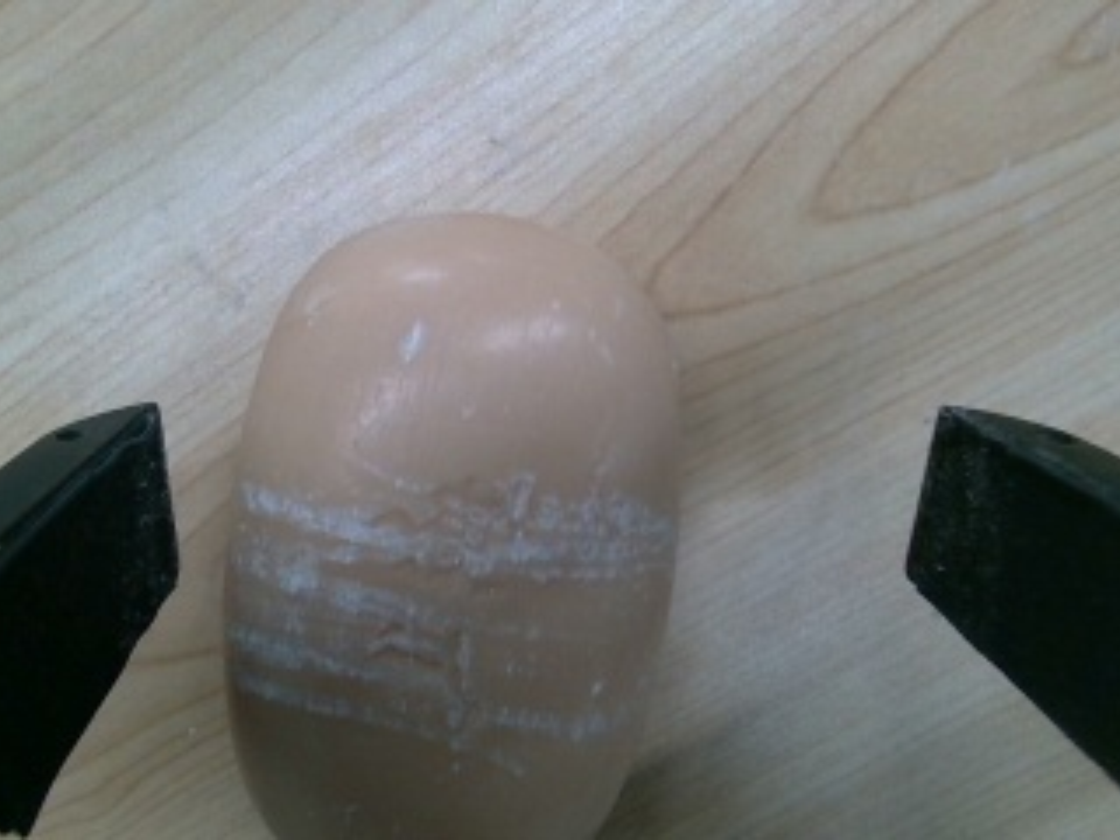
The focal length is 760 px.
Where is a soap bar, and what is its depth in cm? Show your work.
Location: (456, 526)
Edges: (232, 526), (677, 526)
Span in pixels = 677 - 232 = 445 px
Real span ~ 4.7 cm
Distance from the camera = focal length * real span / span in pixels = 760 * 4.7 / 445 = 8.0 cm
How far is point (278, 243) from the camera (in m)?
0.112
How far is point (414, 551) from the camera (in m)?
0.075
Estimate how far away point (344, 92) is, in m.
0.109
